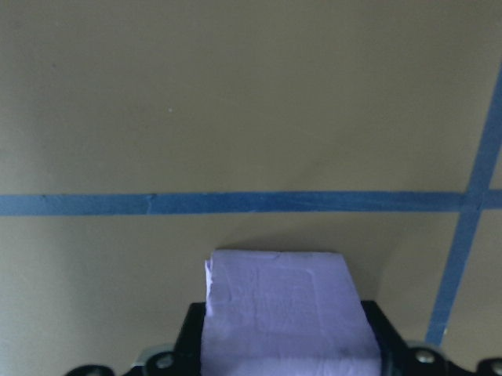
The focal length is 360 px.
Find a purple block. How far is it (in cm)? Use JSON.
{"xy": [285, 315], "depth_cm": 12.9}
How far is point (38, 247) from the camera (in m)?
0.164
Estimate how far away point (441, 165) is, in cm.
15.5
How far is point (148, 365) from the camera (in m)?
0.106
